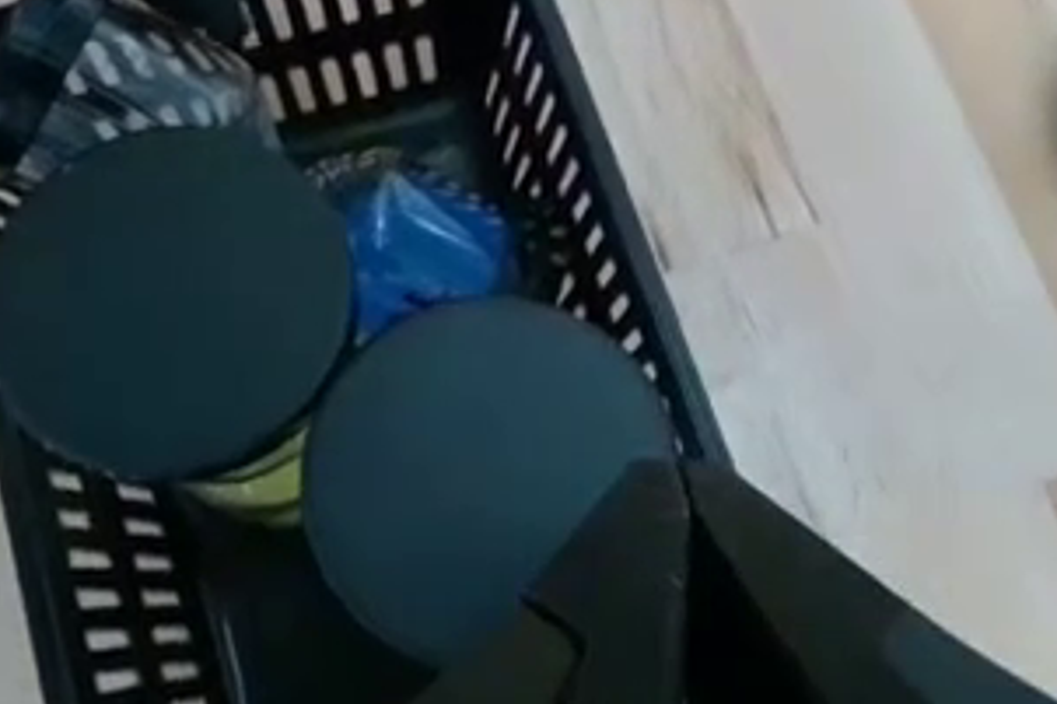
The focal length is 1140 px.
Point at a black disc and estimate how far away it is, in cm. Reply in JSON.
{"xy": [169, 260], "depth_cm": 14.2}
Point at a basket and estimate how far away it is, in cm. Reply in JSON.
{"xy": [201, 639], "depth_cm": 22.3}
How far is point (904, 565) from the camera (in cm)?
23.9
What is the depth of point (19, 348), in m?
0.138
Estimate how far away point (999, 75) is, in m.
0.275
